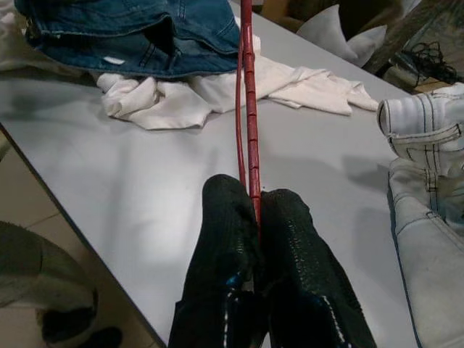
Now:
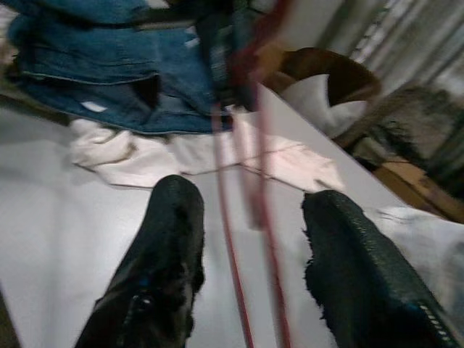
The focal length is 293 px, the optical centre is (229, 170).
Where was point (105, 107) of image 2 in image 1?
[125, 59]
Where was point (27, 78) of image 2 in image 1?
[46, 40]
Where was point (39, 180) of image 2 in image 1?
[81, 135]
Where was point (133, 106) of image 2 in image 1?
[151, 54]
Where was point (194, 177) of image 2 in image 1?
[225, 115]
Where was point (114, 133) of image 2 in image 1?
[139, 82]
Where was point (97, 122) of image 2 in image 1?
[121, 74]
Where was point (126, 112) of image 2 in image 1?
[146, 60]
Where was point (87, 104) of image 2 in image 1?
[107, 58]
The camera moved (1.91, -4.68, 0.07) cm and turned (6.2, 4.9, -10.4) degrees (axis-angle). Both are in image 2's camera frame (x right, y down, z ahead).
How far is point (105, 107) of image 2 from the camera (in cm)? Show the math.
Same point in image 1: (125, 59)
Lens distortion: small
With the camera's turn undone = (125, 59) rotated by (-6.2, -4.9, 10.4) degrees = (120, 72)
Disparity in y = 72 - 107 = -35 px
Pixels from centre = 72 - 170 = -98 px
Depth = (focal length × move down - pixels from centre × move ahead) / disparity = (293 × (-4.68) - (-98) × 0.07) / (-35) = (-1371.24 - (-6.86)) / (-35) = -1364.38 / (-35) = 39.0 cm
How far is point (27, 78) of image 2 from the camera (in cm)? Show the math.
Same point in image 1: (46, 40)
Lens distortion: small
With the camera's turn undone = (46, 40) rotated by (-6.2, -4.9, 10.4) degrees = (44, 38)
Disparity in y = 38 - 78 = -40 px
Pixels from centre = 38 - 170 = -132 px
Depth = (focal length × move down - pixels from centre × move ahead) / disparity = (293 × (-4.68) - (-132) × 0.07) / (-40) = (-1371.24 - (-9.24)) / (-40) = -1362 / (-40) = 34.0 cm
